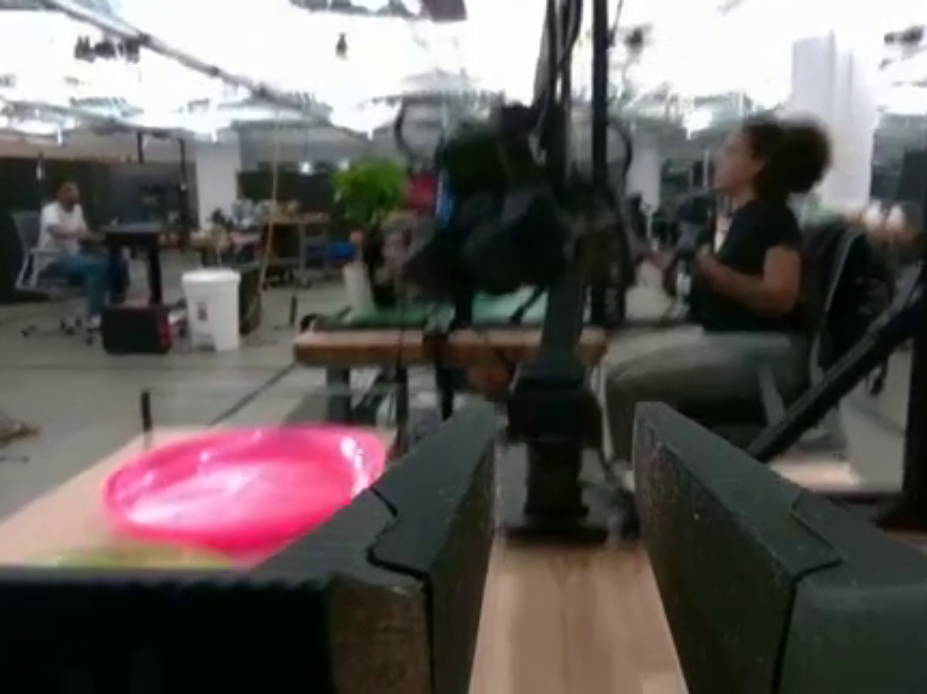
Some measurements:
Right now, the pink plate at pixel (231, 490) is 37.5cm from the gripper tips.
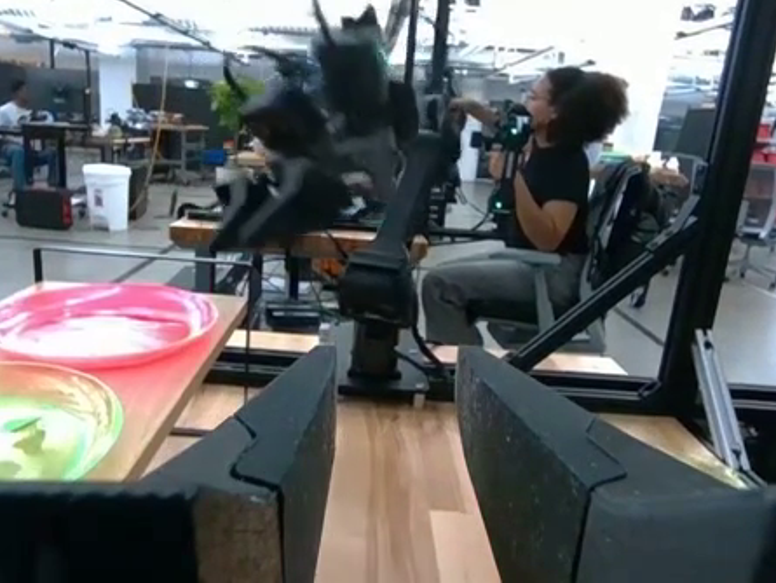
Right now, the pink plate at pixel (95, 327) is 38.2cm from the gripper tips.
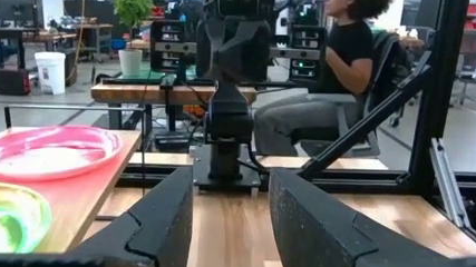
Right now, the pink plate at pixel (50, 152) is 37.9cm from the gripper tips.
